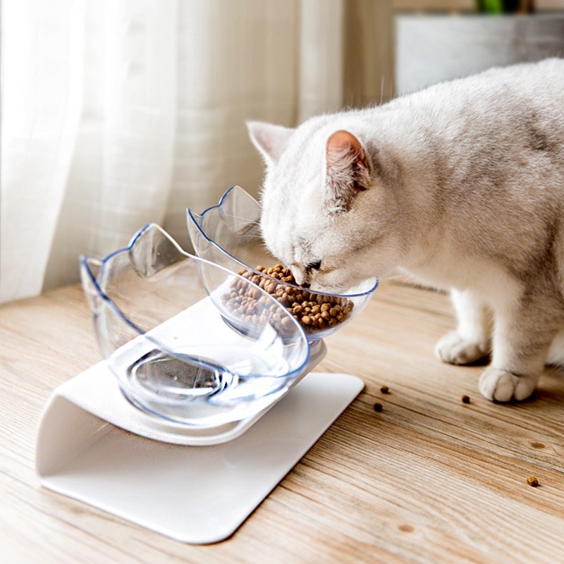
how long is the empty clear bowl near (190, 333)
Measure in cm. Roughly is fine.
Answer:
14
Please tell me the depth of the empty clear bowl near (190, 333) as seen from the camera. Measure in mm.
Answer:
662
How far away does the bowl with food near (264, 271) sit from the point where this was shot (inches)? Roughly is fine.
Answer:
28
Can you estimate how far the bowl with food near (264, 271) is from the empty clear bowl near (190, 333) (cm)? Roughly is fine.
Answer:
7
